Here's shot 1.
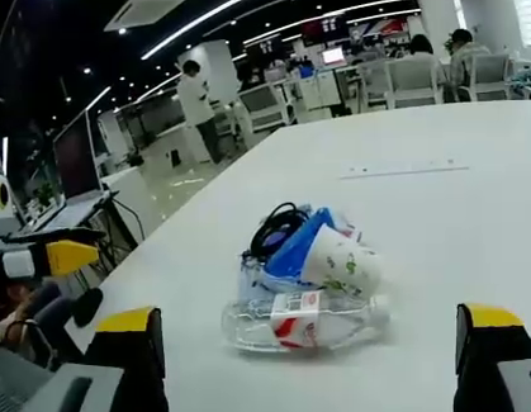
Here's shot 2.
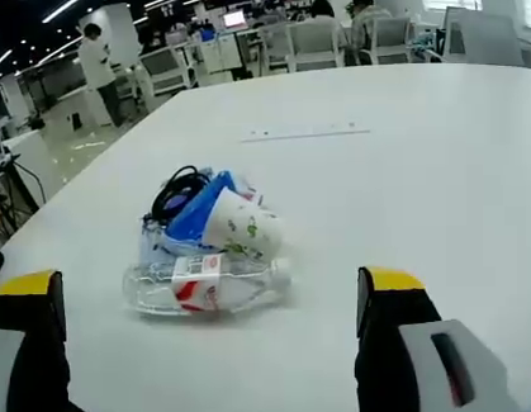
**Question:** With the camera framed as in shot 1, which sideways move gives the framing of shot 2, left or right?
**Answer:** right

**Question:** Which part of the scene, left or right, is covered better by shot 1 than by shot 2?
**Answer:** left

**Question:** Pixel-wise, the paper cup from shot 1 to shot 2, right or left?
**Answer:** left

